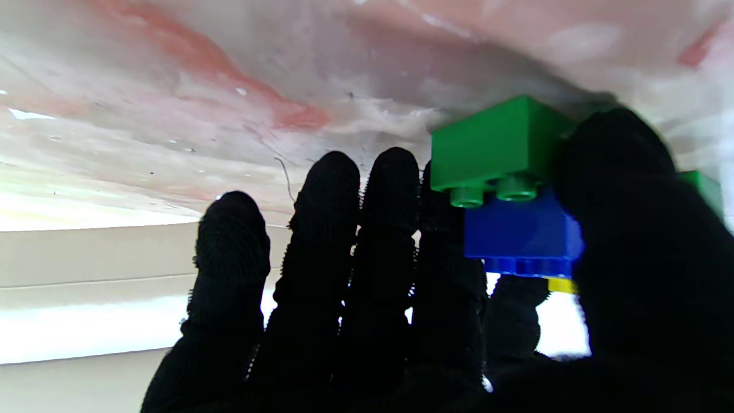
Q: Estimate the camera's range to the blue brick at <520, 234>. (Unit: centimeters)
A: 9.2 cm
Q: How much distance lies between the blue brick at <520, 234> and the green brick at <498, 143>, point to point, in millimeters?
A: 26 mm
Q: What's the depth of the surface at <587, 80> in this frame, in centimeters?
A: 7.5 cm
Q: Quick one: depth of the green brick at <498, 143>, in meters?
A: 0.083 m
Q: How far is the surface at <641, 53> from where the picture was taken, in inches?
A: 2.6 in
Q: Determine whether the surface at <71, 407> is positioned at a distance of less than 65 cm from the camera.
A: yep
